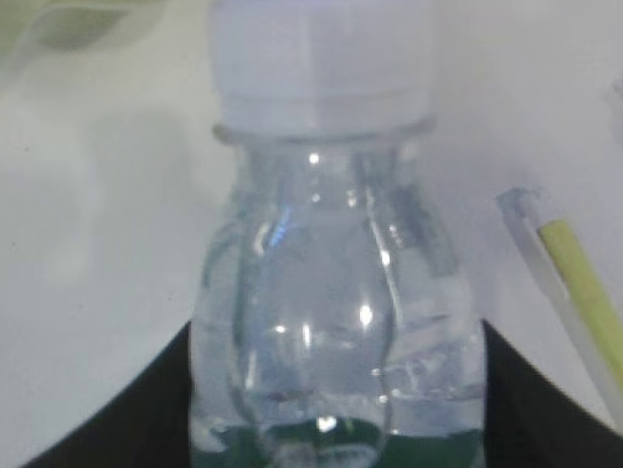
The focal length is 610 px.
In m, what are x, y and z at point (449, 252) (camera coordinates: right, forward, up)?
(0.049, 0.216, -0.007)

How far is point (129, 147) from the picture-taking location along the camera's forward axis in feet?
0.774

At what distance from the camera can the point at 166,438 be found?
85 millimetres

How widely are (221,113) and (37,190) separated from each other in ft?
0.252

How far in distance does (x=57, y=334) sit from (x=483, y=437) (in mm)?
179

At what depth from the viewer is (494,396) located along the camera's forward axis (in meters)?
0.092

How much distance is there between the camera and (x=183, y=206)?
231mm

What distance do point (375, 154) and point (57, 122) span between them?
12.5 cm

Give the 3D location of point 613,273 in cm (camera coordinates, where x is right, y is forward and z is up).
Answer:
(10.4, 21.0, -1.4)

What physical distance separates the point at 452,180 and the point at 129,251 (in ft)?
0.402

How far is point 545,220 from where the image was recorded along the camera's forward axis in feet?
0.690

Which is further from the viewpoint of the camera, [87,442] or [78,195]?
[78,195]

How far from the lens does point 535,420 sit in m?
0.082

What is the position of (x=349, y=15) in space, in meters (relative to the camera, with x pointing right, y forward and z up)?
(0.014, 0.226, 0.082)

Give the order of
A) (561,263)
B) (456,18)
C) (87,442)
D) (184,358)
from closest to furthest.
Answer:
(87,442)
(184,358)
(561,263)
(456,18)

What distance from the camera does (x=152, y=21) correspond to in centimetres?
24.0

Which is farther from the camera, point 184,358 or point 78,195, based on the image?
point 78,195

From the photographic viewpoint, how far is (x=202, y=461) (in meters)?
0.100

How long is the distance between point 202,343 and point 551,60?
175 millimetres

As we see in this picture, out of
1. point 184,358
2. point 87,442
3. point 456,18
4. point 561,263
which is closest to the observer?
point 87,442

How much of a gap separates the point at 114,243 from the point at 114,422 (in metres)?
0.157

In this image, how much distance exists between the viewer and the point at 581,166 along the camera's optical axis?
0.215m
